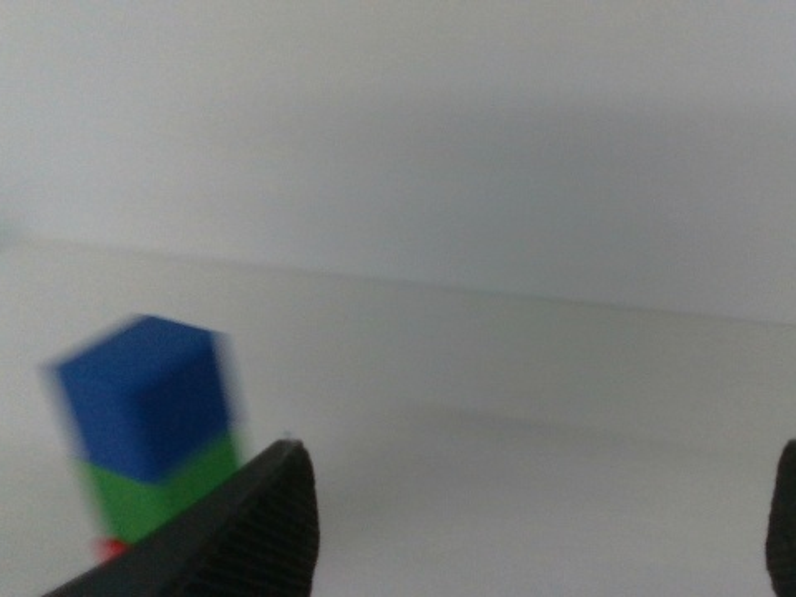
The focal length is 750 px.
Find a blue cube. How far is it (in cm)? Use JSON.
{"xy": [141, 380], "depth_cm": 31.6}
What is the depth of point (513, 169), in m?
0.59
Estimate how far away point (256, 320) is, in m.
0.59
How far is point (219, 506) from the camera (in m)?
0.09
